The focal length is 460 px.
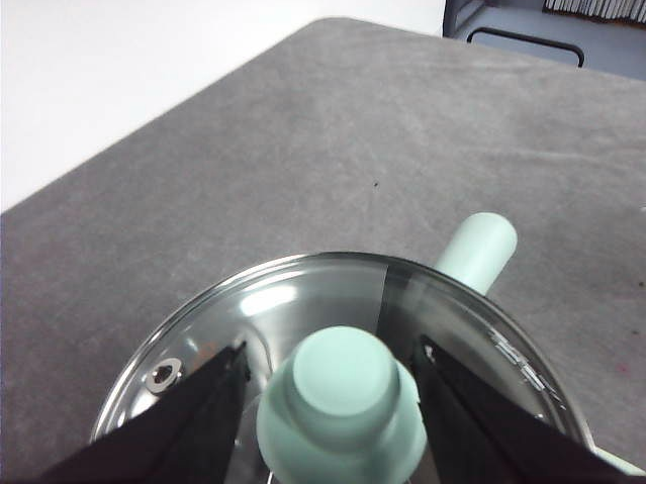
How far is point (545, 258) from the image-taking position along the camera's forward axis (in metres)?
0.393

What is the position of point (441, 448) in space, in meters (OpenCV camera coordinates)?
(0.026, 0.045, 0.100)

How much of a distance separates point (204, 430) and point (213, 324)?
10.0 cm

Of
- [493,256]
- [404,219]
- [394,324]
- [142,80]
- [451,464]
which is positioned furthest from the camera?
[142,80]

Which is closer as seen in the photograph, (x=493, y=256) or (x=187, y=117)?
(x=493, y=256)

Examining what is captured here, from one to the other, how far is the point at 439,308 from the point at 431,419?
9.5 cm

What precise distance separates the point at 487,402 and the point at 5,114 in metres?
0.479

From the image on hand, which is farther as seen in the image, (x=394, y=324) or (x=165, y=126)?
(x=165, y=126)

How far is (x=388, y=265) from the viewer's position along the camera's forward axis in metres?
0.207

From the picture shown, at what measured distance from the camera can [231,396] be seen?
106mm

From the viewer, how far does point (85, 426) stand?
29.8 cm

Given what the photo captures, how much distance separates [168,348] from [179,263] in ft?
0.750

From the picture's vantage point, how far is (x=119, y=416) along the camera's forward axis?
0.156 m

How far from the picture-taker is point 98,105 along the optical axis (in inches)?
19.35

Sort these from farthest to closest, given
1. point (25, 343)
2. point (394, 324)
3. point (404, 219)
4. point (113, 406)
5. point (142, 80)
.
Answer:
1. point (142, 80)
2. point (404, 219)
3. point (25, 343)
4. point (394, 324)
5. point (113, 406)

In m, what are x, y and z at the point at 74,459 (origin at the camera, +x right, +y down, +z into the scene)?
(-0.039, 0.034, 0.073)

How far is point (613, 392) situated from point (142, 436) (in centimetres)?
32.9

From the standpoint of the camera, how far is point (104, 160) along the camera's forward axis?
1.639 feet

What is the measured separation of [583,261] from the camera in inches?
15.31

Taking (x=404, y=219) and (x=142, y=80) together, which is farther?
(x=142, y=80)

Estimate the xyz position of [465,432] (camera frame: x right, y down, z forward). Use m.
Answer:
(0.026, 0.035, 0.085)

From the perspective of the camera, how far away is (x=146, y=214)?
1.438 ft

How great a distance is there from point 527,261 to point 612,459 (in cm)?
16.7
